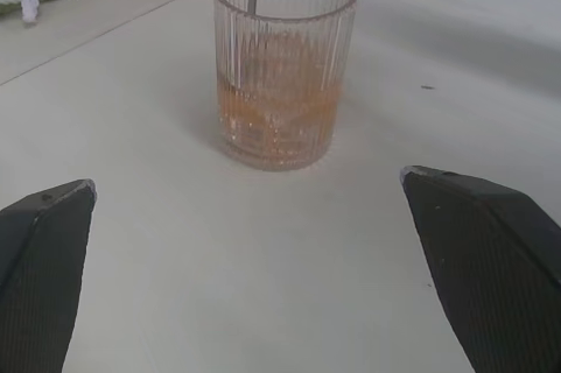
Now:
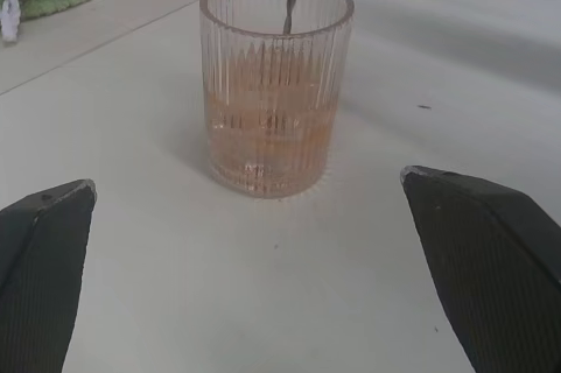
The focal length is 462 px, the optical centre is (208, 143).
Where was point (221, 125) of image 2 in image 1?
[232, 104]
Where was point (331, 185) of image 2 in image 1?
[335, 161]
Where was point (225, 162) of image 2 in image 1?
[236, 139]
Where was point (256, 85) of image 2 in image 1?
[265, 67]
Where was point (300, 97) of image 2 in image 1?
[306, 78]
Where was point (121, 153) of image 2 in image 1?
[139, 129]
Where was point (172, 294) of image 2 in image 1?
[187, 257]
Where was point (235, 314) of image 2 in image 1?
[244, 275]
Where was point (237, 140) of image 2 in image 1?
[247, 118]
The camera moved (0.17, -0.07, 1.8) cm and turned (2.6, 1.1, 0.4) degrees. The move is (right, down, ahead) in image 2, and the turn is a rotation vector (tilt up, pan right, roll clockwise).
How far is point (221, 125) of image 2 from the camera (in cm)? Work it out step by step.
Same point in image 1: (232, 104)
Lens distortion: small
Corrected for the turn = (232, 104) rotated by (-2.6, -1.1, -0.4) degrees = (223, 125)
Shift in x = 223 - 221 = 2 px, too small to triangulate
Depth by eye ≈ 23.2 cm
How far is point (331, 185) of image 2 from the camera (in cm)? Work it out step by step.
Same point in image 1: (335, 161)
Lens distortion: small
Corrected for the turn = (335, 161) rotated by (-2.6, -1.1, -0.4) degrees = (326, 181)
Shift in x = 326 - 331 = -5 px, too small to triangulate
Depth by eye ≈ 24.3 cm
